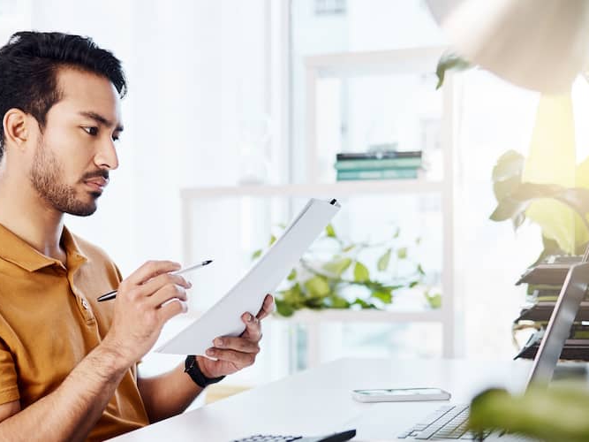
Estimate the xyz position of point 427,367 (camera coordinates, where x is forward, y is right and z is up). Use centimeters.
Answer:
(180, 27, -29)

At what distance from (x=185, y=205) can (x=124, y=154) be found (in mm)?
408

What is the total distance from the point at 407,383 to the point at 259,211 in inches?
66.3

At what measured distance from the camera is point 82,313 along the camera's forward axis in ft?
5.09

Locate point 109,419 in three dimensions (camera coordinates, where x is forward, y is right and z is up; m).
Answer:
(1.49, -0.31, -0.34)

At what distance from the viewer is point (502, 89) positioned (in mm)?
2867

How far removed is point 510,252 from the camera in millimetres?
2877

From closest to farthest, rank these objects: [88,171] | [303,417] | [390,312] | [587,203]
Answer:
[303,417], [88,171], [587,203], [390,312]

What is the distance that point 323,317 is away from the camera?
2.58m

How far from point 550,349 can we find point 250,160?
1730 millimetres

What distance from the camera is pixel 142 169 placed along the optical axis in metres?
3.03

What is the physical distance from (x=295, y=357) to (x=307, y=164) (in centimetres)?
93

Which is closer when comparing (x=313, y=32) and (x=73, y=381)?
(x=73, y=381)

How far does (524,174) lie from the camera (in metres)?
2.18

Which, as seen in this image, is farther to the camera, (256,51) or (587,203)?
(256,51)

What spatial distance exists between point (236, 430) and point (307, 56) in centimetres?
163

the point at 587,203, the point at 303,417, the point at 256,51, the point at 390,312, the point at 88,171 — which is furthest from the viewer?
the point at 256,51

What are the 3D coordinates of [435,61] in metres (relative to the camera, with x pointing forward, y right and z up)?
(2.53, 0.39, 0.45)

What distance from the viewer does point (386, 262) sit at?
269 cm

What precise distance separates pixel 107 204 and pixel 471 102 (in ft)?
4.09

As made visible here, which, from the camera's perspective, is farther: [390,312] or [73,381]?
[390,312]

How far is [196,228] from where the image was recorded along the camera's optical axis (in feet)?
9.13

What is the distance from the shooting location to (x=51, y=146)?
158cm
